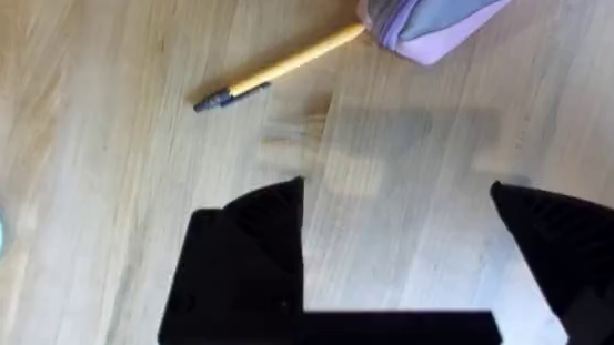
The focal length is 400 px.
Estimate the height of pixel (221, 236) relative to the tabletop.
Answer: 8.0 in
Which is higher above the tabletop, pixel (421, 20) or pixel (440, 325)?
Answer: Pixel (440, 325)
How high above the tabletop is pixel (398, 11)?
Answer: 2.1 in
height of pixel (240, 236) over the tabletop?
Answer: 8.0 in
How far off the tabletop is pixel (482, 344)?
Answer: 9.0 in
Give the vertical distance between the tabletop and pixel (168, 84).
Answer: 0.0 in
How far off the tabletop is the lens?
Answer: 12.2 in
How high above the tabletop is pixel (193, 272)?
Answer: 8.5 in
